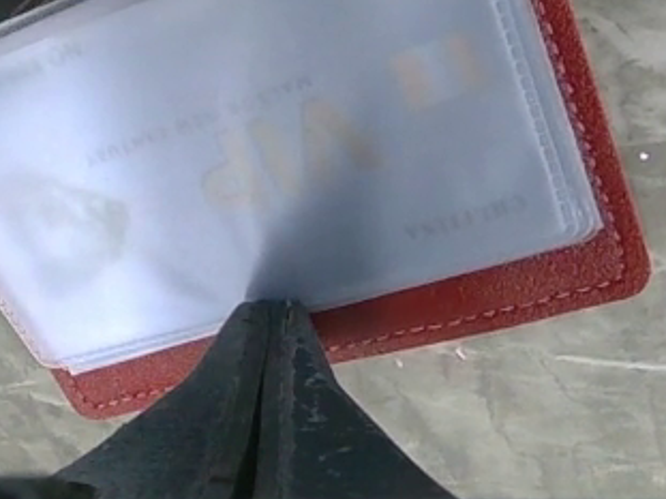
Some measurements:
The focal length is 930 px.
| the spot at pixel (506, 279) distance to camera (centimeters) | 14.2 |
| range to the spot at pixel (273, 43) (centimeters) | 12.7 |
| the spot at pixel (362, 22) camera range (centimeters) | 12.4 |
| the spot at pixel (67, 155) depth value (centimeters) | 13.9 |
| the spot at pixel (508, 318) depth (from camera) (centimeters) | 14.6 |
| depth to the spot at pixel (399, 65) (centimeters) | 12.6 |
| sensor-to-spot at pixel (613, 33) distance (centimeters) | 12.6 |
